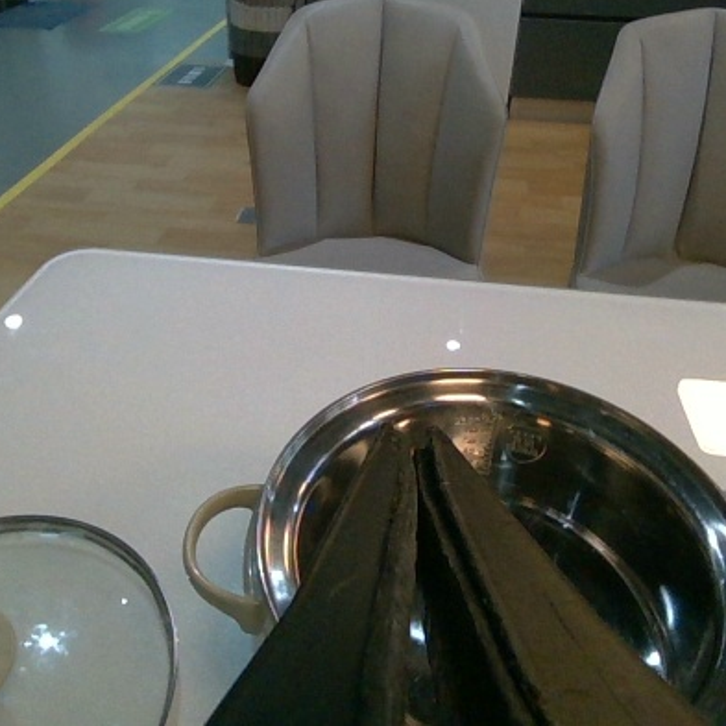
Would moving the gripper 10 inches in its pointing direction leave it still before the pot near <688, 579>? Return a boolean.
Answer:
False
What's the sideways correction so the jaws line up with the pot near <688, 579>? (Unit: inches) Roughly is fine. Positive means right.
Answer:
+7
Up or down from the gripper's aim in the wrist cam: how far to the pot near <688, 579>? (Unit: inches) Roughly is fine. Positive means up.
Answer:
-10
